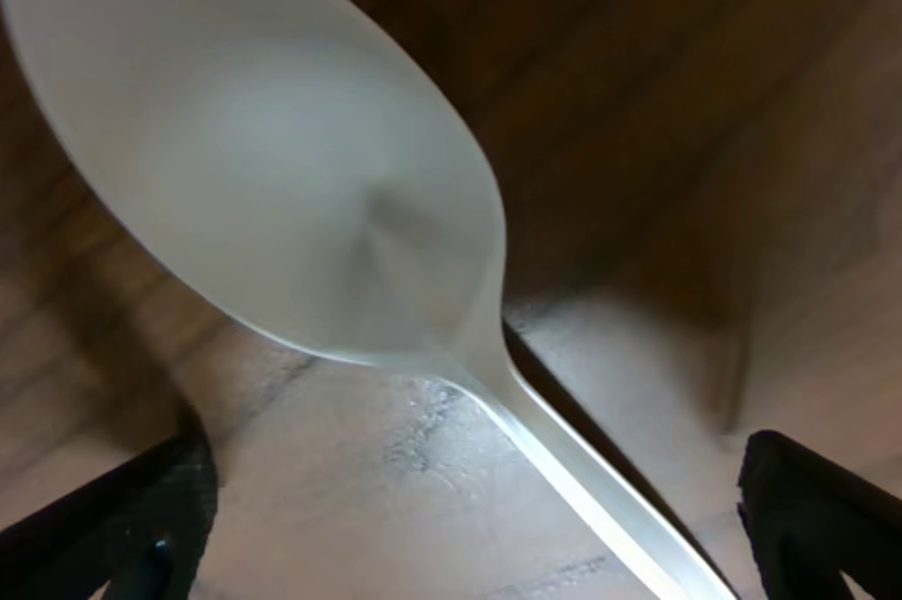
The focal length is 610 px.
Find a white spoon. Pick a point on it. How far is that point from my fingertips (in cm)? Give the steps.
Where the fingertips would meet: at (463, 483), depth ≈ 9.5 cm
White spoon: at (269, 141), depth ≈ 7.3 cm
Forward = object depth - fingertip depth = 7.3 - 9.5 = -2.2 cm
Right of the fingertips ≈ -2.3 cm
Down from the fingertips ≈ -4.9 cm
Distance = √(forward² + right² + down²) = √((-2.2)² + (-2.3)² + (-4.9)²) = 5.8 cm
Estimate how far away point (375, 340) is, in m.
0.083
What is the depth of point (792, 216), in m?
0.084
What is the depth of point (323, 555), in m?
0.105
